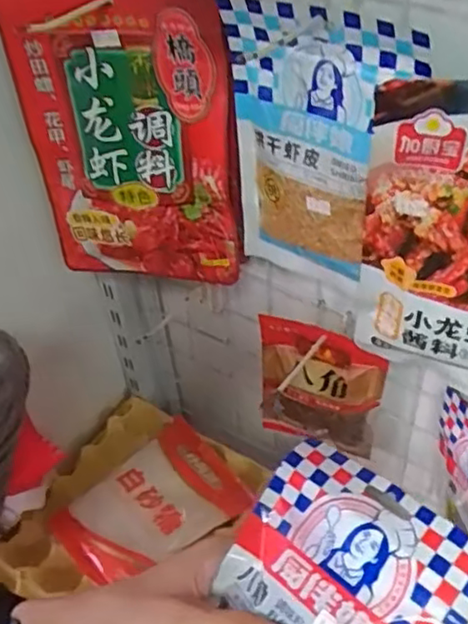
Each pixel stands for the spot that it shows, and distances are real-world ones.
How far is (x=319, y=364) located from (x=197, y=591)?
0.968 feet

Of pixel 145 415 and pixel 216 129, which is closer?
pixel 216 129

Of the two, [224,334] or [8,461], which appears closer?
[8,461]

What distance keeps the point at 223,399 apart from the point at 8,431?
1.005 feet

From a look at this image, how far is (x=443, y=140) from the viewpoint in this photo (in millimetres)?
387

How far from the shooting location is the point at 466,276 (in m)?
0.450

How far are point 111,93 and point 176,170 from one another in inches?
3.08

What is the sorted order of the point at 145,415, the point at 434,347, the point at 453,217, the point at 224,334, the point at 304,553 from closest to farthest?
the point at 304,553, the point at 453,217, the point at 434,347, the point at 224,334, the point at 145,415

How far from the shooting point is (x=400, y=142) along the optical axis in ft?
1.298

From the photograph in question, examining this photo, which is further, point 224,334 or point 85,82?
point 224,334

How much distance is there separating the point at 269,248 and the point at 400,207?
0.166 m

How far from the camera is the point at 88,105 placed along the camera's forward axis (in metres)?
0.517

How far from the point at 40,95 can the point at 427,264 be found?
0.336m

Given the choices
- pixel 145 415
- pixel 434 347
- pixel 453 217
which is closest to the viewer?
pixel 453 217

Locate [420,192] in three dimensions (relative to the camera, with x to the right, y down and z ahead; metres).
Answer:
(0.122, -0.078, 0.419)

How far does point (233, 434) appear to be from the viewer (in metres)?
0.856

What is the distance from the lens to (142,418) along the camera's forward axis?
812mm

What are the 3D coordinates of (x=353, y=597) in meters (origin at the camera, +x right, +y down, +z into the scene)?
(0.063, 0.151, 0.335)

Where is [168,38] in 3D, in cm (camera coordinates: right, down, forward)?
(-4.8, -19.9, 47.2)

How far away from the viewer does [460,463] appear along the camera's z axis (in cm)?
54.2

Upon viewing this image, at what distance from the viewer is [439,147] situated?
392 millimetres

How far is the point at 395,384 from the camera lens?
616mm

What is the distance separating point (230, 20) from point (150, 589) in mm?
360
